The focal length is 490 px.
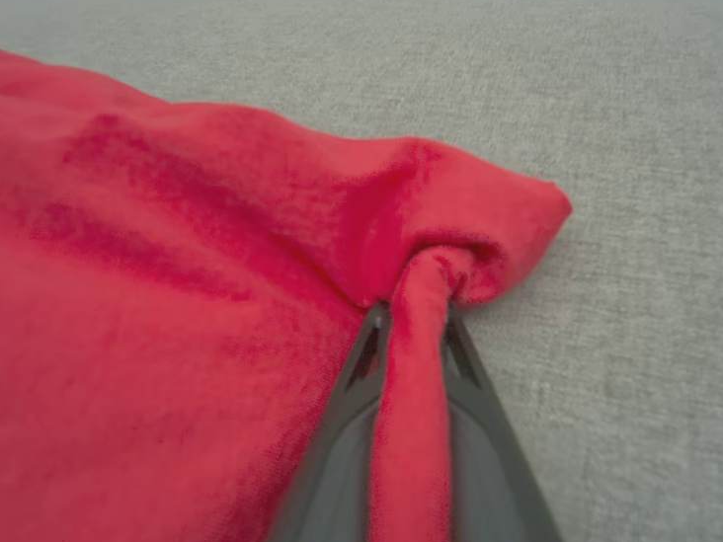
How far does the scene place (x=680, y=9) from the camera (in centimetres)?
20.0

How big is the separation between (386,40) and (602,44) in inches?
3.42

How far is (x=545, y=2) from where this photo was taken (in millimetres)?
222

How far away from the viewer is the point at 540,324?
0.334 feet

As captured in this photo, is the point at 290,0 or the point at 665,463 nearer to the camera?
the point at 665,463

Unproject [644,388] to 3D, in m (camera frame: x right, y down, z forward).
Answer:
(0.054, 0.023, 0.089)

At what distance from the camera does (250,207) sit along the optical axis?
103 millimetres

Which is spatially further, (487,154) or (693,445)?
(487,154)

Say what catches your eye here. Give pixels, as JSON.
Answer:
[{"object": "garment", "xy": [59, 319]}]

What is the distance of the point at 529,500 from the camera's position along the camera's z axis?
5.9 cm

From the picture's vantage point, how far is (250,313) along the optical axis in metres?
0.10

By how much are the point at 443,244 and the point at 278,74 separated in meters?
0.13

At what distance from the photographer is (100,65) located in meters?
0.23

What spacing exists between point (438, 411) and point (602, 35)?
0.604 ft

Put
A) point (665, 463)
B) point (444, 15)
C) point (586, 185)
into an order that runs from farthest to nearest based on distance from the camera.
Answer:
point (444, 15) → point (586, 185) → point (665, 463)

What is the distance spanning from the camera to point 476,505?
0.06 metres

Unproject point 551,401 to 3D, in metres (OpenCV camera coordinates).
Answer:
(0.036, 0.025, 0.091)

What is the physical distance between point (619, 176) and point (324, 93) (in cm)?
10.5
